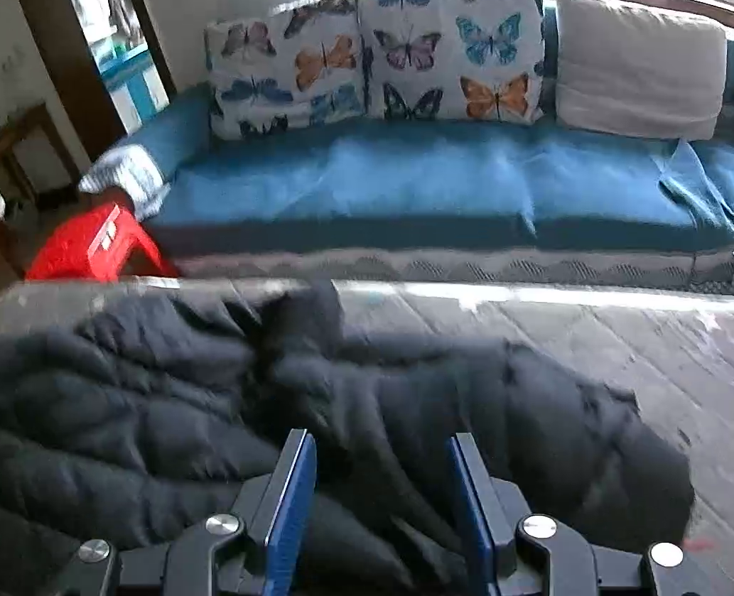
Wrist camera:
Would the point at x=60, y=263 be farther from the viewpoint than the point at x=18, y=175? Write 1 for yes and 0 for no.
0
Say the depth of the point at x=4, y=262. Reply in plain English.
Around 6.7 ft.
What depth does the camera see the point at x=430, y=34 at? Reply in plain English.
4.0 ft or so.
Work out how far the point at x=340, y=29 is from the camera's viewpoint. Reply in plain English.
The depth is 4.2 ft.
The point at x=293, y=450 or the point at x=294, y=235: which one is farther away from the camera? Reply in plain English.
the point at x=294, y=235
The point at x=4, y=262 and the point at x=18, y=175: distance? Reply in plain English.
1.9 ft or so.
